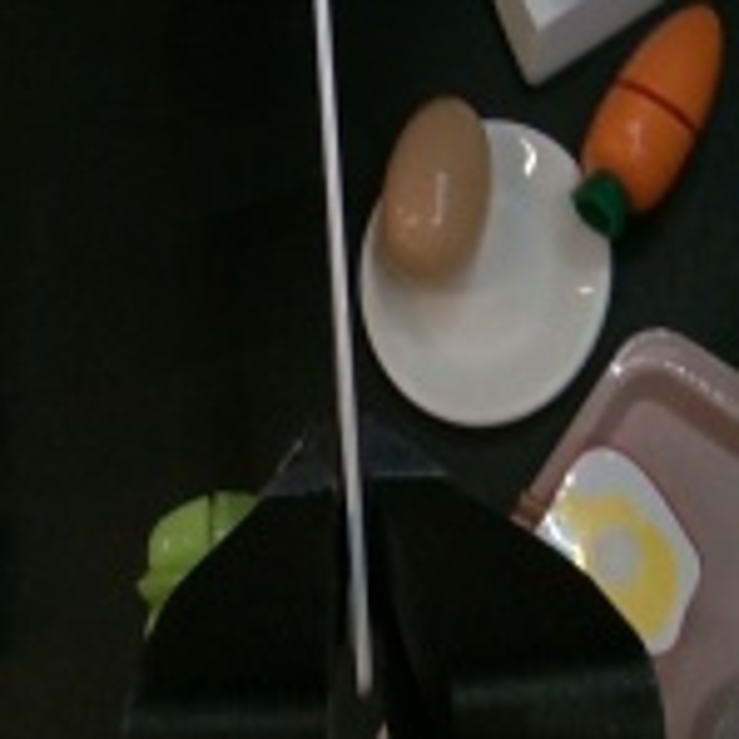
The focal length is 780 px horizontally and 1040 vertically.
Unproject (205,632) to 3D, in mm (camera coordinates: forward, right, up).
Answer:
(81, -17, -21)

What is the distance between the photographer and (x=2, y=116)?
0.426 meters

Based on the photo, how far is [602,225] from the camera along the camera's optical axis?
30.6 centimetres

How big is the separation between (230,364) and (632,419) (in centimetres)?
16.9

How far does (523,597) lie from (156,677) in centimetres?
3.9

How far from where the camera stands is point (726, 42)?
1.080 ft

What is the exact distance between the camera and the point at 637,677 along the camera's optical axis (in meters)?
0.075

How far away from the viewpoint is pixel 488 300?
32.5cm

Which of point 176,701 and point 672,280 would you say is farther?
point 672,280

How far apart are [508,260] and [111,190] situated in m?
0.203

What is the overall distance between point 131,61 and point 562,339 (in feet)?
0.832

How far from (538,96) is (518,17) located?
0.027m

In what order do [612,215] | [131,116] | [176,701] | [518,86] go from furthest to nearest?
[131,116] → [518,86] → [612,215] → [176,701]

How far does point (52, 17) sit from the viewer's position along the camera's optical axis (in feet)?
1.424

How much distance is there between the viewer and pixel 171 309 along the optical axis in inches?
14.33

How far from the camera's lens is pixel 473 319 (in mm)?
324

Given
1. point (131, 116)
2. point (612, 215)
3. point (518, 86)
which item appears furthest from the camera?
point (131, 116)

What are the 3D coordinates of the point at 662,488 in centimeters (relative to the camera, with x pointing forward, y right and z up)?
(29.4, 10.7, -3.3)

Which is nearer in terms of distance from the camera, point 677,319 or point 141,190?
point 677,319

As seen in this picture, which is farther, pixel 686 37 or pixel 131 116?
pixel 131 116

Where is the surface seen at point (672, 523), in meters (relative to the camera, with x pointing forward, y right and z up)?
(0.270, 0.101, -0.039)

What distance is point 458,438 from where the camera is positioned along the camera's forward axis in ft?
1.036

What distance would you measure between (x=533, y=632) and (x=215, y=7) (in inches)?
14.75
